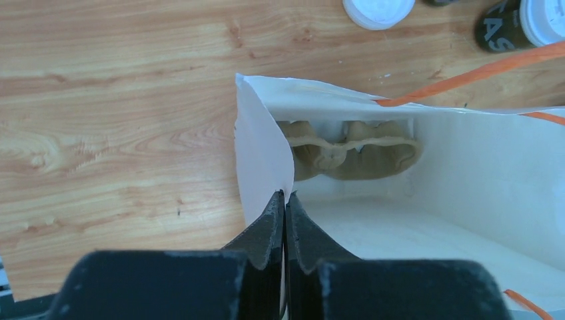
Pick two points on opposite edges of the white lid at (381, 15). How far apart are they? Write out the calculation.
Physical size: about 7.4 cm
Opposite edges: (348, 15), (407, 15)
Size in the image = 407 - 348 = 59 px
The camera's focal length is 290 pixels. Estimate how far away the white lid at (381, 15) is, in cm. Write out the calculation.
Depth = focal length * physical size / size in the image = 290 * 7.4 / 59 = 36.4 cm
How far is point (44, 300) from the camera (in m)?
0.36
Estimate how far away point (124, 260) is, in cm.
3.3
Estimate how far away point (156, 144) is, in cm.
35.9
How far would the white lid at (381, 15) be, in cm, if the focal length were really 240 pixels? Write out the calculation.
Depth = focal length * physical size / size in the image = 240 * 7.4 / 59 = 30.1 cm
